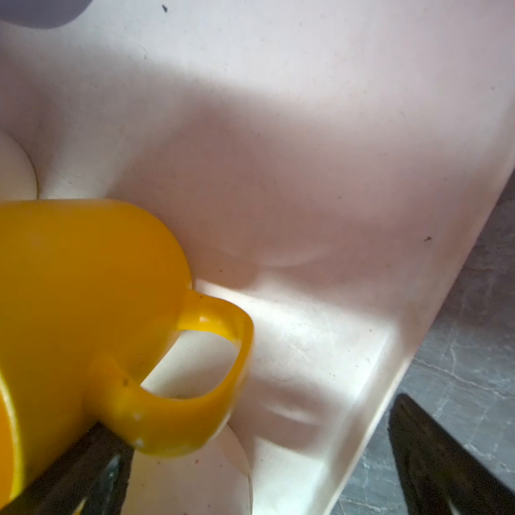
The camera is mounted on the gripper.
Q1. Give the straight-line distance between the yellow cup and the tool tip. [mm] Number only.
A1. 73

